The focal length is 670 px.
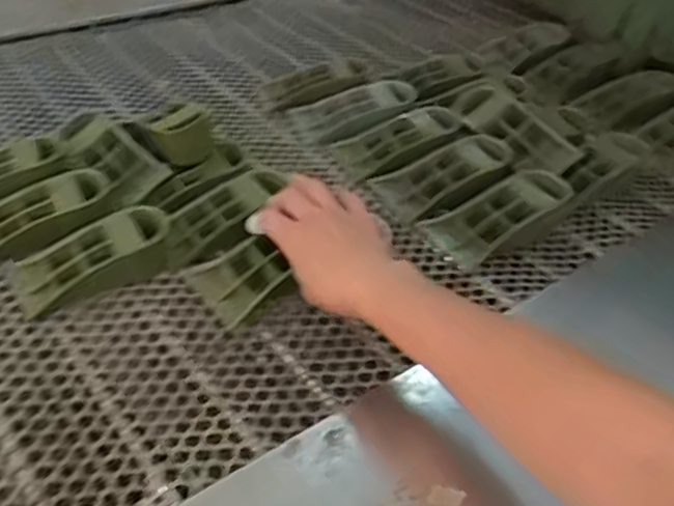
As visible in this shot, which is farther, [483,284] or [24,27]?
[24,27]

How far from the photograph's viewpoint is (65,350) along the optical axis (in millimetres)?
507

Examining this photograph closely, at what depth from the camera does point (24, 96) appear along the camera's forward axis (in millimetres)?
806

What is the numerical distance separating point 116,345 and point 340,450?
0.198 meters

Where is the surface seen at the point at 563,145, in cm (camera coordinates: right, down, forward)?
(23.5, -11.1, 69.8)

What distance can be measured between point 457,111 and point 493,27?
38.2cm

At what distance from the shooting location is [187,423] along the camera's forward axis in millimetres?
457

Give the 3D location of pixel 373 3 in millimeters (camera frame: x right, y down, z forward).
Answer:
(62, -419, 1132)

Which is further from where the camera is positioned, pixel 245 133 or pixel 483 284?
pixel 245 133

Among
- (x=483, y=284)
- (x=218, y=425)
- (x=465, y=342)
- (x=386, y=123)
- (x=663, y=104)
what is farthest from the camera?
(x=663, y=104)

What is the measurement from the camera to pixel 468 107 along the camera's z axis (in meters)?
0.743

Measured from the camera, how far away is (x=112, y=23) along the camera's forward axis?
1.006 meters

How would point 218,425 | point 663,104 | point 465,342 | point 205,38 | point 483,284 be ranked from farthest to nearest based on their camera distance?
point 205,38, point 663,104, point 483,284, point 218,425, point 465,342

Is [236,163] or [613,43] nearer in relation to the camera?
[236,163]

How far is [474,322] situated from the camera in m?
0.402

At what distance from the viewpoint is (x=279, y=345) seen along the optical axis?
0.530 m

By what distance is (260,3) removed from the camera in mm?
1075

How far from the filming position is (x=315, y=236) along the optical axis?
49.7cm

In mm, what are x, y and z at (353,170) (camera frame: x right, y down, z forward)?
(17, -88, 719)

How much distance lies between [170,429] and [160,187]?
0.269 metres

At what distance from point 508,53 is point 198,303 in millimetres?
648

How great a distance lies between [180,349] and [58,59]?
0.566 metres

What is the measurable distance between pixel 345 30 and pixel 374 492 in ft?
2.624
